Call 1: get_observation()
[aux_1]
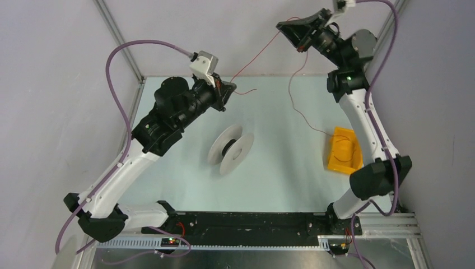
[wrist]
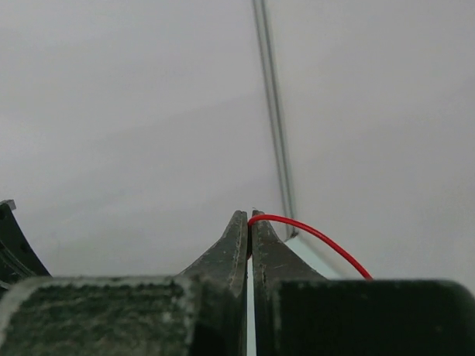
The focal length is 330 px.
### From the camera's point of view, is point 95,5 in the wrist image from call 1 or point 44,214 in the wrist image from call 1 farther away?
point 44,214 in the wrist image from call 1

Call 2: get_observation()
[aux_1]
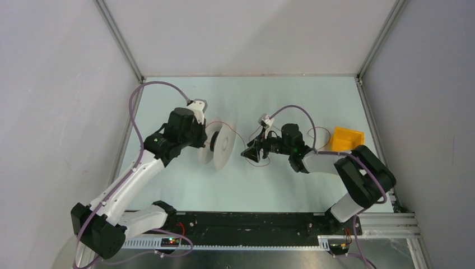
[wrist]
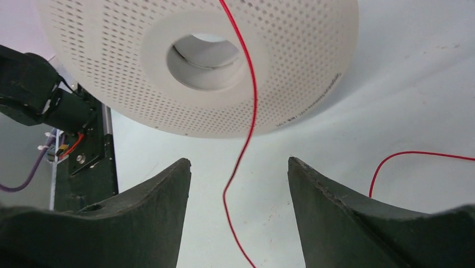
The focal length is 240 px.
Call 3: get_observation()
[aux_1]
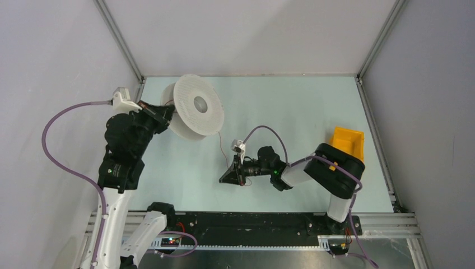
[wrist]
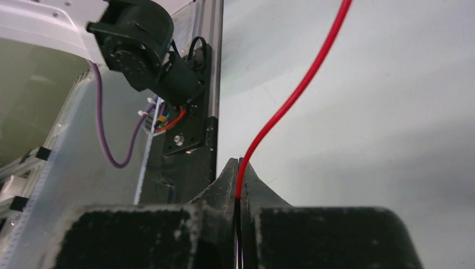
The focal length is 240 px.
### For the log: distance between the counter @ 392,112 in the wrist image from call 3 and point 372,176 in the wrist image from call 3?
6.1cm

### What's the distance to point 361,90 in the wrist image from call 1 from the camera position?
60.3cm

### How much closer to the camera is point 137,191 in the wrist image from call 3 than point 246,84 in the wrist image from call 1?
51.4cm

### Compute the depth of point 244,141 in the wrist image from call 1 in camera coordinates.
90.6cm

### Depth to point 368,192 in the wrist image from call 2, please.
21.5cm

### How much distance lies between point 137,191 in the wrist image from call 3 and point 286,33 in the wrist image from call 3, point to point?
30.1cm

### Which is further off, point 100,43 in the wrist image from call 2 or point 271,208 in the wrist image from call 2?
point 271,208 in the wrist image from call 2

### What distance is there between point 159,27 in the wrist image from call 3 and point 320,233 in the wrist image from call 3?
29.9cm

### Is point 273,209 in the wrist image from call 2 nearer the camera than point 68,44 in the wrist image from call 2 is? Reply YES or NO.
NO

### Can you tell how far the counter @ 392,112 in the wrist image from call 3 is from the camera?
20.7cm

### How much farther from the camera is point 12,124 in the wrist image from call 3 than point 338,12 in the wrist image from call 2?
113.5cm

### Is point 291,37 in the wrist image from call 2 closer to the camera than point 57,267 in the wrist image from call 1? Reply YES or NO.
YES

